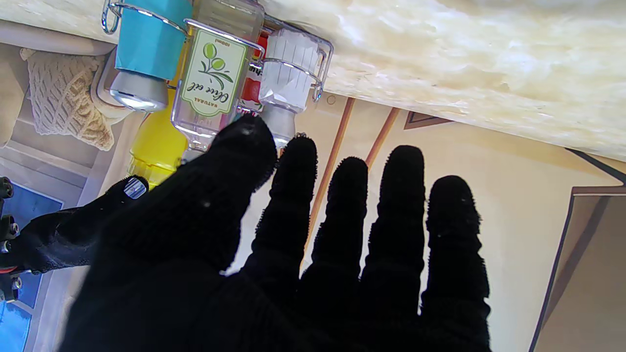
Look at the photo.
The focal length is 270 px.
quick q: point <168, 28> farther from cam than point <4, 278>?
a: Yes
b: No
b: No
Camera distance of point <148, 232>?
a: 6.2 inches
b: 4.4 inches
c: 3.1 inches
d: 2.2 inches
d: 2.2 inches
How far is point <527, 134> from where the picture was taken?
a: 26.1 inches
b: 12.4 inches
b: 12.4 inches
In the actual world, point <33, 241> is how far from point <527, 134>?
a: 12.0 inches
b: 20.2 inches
b: 20.2 inches
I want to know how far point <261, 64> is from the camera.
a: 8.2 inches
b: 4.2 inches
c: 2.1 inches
a: 8.2 inches
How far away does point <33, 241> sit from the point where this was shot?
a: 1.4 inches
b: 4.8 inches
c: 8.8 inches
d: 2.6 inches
c: 8.8 inches
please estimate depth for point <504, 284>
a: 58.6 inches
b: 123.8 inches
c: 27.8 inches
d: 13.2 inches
d: 13.2 inches
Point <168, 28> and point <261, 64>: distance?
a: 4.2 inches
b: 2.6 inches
b: 2.6 inches
